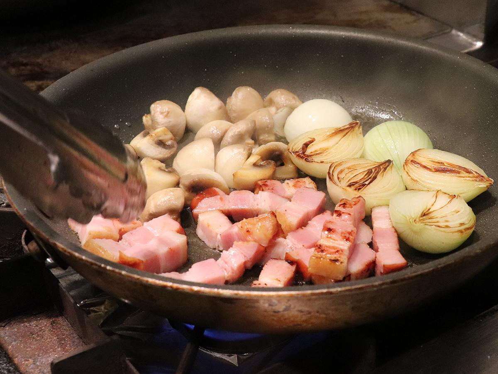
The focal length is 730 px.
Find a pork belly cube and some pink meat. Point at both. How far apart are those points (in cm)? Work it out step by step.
Pork belly cube: pixel (333, 250), depth ≈ 39.0 cm
Pink meat: pixel (385, 242), depth ≈ 41.2 cm
Gap in the image plane ≈ 3.3 cm
Depth gap = 41.2 - 39.0 = 2.2 cm
Distance = √(gap in the image plane² + depth gap²) = √(3.3² + 2.2²) = 4.0 cm
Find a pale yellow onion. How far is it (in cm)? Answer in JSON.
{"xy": [444, 174], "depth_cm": 43.3}
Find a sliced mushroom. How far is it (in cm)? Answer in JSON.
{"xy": [201, 182], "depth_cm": 45.7}
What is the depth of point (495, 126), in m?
0.48
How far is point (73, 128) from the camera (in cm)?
34.4
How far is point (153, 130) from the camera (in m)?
0.51
